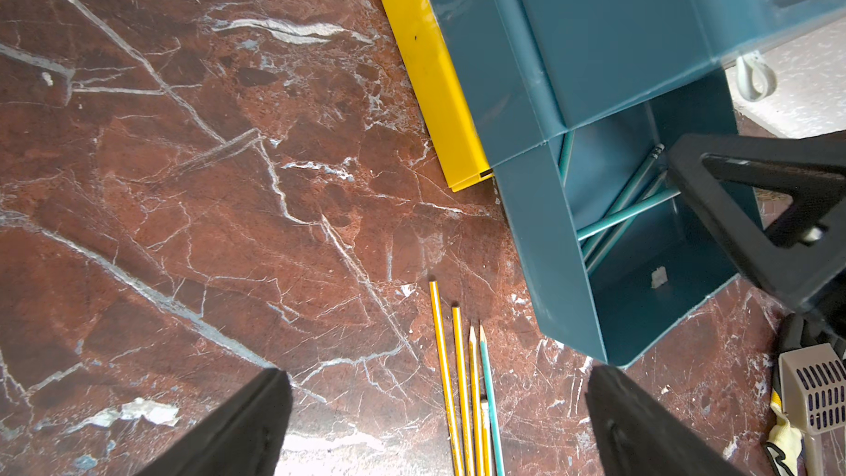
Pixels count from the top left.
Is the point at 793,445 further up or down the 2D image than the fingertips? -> Down
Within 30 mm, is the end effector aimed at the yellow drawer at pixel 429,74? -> No
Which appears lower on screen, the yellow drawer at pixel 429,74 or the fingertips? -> The fingertips
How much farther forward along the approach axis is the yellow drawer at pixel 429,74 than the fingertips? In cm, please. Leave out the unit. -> 19.1
